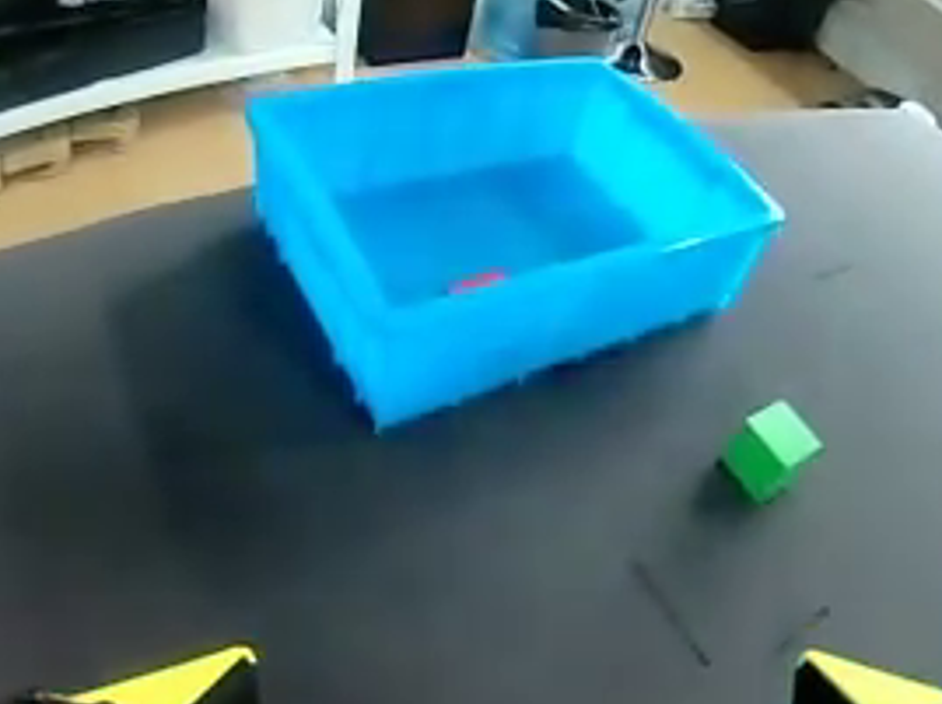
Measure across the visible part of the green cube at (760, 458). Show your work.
Actual span: about 4.3 cm
Edge pixels: (734, 485), (801, 419)
Span in the image = sqrt((801 - 734)^2 + (485 - 419)^2) = 94 px
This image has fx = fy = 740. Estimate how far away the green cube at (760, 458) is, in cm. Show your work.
Depth = focal length * actual span / span in the image = 740 * 4.3 / 94 = 33.9 cm
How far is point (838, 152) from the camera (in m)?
0.59
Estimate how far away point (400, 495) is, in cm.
29.1
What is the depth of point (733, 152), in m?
0.54
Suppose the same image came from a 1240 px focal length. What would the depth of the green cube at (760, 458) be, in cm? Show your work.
Depth = focal length * actual span / span in the image = 1240 * 4.3 / 94 = 56.7 cm
